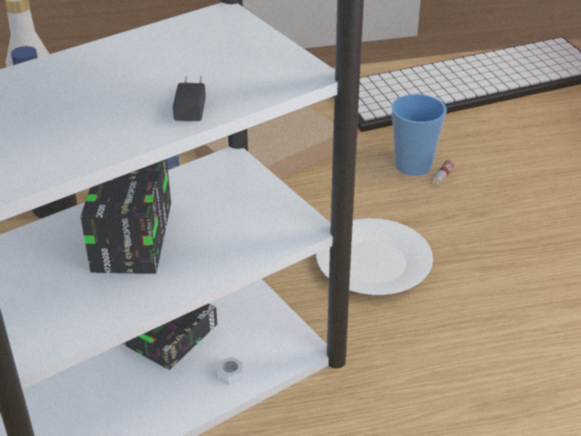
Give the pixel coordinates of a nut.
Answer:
(229, 365)

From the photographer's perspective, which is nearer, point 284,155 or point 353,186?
point 353,186

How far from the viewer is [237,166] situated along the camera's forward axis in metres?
1.01

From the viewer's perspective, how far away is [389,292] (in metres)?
1.11

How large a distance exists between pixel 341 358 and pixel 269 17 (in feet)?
8.12

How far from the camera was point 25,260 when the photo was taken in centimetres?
89.6

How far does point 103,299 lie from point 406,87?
757 mm

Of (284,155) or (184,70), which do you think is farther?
(284,155)

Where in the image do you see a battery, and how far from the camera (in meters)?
(443,173), 1.295 meters

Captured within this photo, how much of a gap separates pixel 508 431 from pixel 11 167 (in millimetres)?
564

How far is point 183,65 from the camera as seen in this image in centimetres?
83.8

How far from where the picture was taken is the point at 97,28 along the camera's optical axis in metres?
3.58

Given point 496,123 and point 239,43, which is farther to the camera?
point 496,123

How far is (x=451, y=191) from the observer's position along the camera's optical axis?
1.29 m

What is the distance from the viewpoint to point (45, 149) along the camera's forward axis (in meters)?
0.74

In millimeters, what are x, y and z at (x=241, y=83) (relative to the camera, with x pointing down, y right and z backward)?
(-116, -42, -814)

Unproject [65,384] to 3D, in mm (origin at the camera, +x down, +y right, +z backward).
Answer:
(176, -239, -1003)

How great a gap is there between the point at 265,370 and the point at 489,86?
2.222 feet

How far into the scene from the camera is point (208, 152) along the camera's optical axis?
1.32 m
